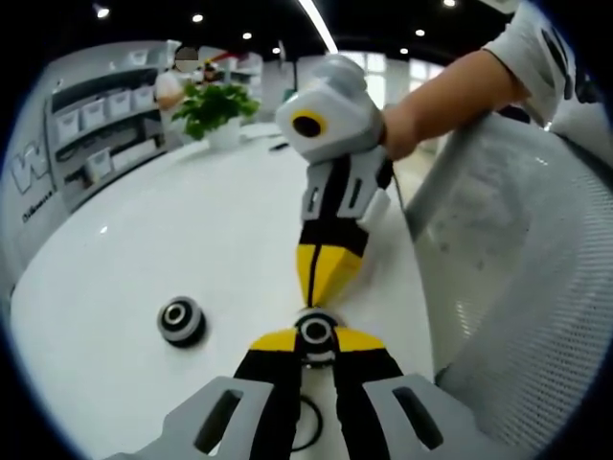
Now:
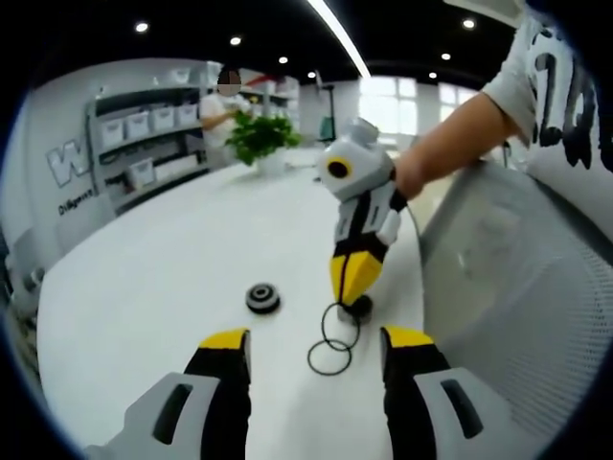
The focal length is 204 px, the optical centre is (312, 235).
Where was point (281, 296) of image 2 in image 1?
[207, 316]
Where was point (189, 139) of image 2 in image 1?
[147, 123]
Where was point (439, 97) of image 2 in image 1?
[409, 72]
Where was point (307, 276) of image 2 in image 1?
[248, 279]
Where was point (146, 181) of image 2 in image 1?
[103, 173]
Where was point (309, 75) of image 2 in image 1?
[274, 51]
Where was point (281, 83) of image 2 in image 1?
[243, 60]
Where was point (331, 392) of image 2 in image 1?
out of view
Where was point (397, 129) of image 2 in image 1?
hidden
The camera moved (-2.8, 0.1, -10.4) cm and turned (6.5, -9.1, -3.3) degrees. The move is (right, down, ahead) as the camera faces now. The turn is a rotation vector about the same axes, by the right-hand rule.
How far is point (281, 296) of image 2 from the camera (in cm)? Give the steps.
In image 1: (207, 316)
Lens distortion: too large to triangulate
Depth by eye ≈ 25.7 cm
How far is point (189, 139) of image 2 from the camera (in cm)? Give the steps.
In image 1: (147, 123)
Lens distortion: too large to triangulate
Depth by eye ≈ 221.7 cm
